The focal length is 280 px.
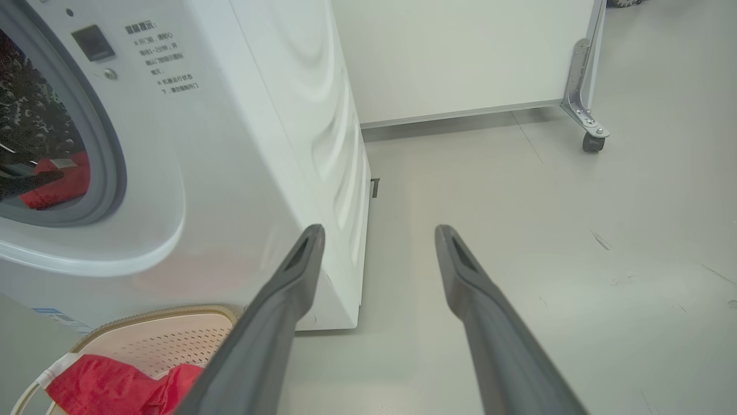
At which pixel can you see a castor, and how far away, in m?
(593,141), 0.624 m

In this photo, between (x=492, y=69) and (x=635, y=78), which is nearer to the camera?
(x=492, y=69)

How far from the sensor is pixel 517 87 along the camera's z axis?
69.8 cm

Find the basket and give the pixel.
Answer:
(173, 340)

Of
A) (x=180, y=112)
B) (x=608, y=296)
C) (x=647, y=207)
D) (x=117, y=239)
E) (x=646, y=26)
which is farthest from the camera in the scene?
(x=646, y=26)

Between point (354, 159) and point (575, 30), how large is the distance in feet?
1.94

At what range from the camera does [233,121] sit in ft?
0.65

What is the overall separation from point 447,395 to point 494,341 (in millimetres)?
359

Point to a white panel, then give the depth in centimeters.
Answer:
[460,52], 65.8 centimeters

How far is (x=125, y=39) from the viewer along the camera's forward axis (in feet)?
0.53

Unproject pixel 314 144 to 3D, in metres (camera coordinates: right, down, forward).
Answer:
(-0.057, -0.100, 0.334)

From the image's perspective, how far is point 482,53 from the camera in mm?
655

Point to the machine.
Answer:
(242, 144)

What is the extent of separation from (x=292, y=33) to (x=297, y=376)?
446 mm

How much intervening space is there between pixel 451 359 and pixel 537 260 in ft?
0.77

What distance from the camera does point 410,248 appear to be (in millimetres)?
553

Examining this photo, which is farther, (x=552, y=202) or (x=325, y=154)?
(x=552, y=202)

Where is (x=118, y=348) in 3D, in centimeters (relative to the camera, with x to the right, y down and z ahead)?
(-35.1, 17.2, 39.9)

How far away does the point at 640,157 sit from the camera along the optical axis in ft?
1.97

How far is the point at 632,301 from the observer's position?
1.287ft

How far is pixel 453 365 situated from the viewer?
0.38 meters
